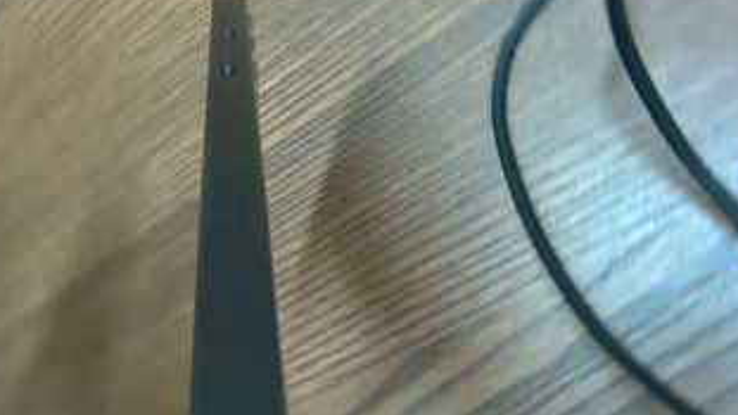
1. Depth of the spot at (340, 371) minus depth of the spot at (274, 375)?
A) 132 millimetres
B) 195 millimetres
B
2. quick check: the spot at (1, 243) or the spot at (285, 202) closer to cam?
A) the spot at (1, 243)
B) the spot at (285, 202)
B
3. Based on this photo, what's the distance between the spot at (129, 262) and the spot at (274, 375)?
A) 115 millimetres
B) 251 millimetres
B
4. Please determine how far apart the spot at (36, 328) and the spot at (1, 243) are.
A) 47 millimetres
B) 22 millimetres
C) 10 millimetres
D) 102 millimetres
A
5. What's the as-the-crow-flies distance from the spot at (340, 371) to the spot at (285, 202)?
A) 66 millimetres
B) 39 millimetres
A
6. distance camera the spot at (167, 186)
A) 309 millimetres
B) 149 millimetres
A
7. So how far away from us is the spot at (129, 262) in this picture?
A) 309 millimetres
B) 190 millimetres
A
